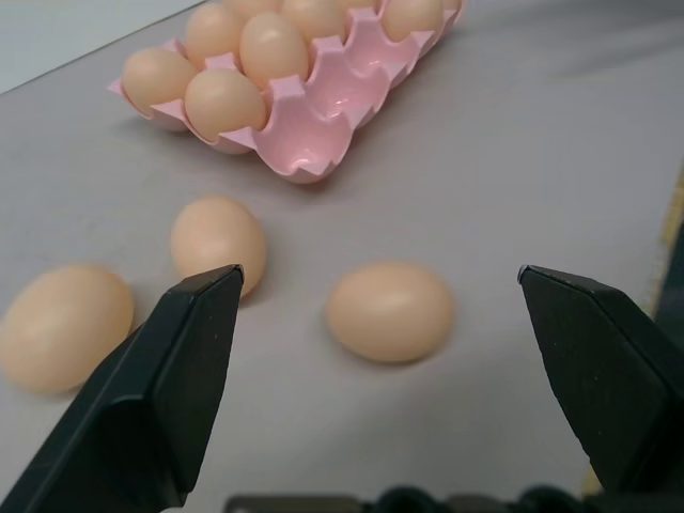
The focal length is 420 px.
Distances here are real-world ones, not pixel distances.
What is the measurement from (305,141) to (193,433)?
0.590ft

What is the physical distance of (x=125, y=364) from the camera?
0.203 ft

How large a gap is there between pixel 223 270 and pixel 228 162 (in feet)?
0.510

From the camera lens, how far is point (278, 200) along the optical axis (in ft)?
0.714

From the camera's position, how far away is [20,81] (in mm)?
276

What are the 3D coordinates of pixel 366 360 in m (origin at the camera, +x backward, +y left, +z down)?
(-0.165, -0.009, 0.040)

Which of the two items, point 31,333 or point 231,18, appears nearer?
point 31,333

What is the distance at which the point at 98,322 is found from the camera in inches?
5.83

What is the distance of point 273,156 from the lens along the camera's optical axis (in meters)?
0.211

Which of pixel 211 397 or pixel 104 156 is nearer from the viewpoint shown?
pixel 211 397

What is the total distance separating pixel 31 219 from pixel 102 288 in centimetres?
9.2

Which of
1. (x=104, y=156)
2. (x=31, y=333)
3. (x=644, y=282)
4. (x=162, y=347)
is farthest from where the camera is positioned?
(x=104, y=156)

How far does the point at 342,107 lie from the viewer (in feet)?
0.787

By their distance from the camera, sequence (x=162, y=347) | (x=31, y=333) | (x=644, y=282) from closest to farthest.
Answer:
(x=162, y=347)
(x=31, y=333)
(x=644, y=282)

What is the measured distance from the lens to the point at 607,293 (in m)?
0.077

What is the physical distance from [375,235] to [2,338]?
5.83 inches

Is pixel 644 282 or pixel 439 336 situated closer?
pixel 439 336

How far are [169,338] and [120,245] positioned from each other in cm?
15.5

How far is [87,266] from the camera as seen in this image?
157 mm

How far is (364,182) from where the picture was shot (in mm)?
227

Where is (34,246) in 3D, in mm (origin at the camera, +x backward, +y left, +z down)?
(-197, 146, -6)

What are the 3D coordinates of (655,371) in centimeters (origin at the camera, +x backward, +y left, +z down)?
(-6.1, -4.6, 1.6)
